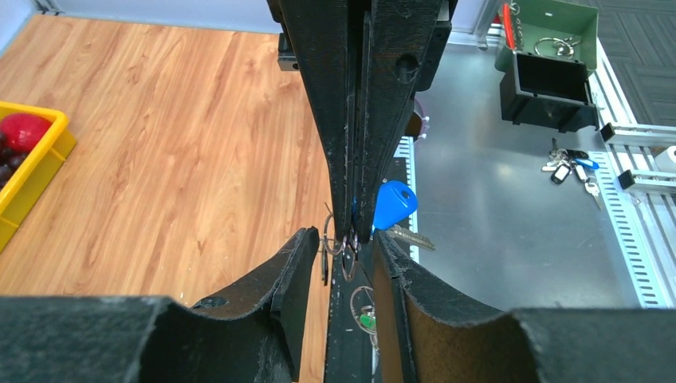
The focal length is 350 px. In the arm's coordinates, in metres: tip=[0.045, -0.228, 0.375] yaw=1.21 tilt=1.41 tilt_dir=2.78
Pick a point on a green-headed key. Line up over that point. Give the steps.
Green-headed key: pixel (367, 321)
Going straight down, the gripper lands at: (341, 235)
Offset right in the image ≈ 0.042 m
Offset up in the image ≈ 0.027 m, after correcting for the viewing angle (in raw pixels, the point is below the landing spot)
Image right, in the arm's axes = (cos(yaw), sin(yaw)) = (cos(1.21), sin(1.21)) = (0.353, 0.936)
Image up, in the arm's axes = (-sin(yaw), cos(yaw)) = (-0.936, 0.353)
Move = offset right * image right + offset up * image up = 0.042 * (0.353, 0.936) + 0.027 * (-0.936, 0.353) = (-0.010, 0.049) m
New position = tip + move = (0.045, -0.228) + (-0.010, 0.049) = (0.035, -0.179) m
Length of the move = sqrt((-0.010)^2 + 0.049^2) = 0.050 m
Already lined up (within 0.02 m)? 0.050 >= 0.02, so no
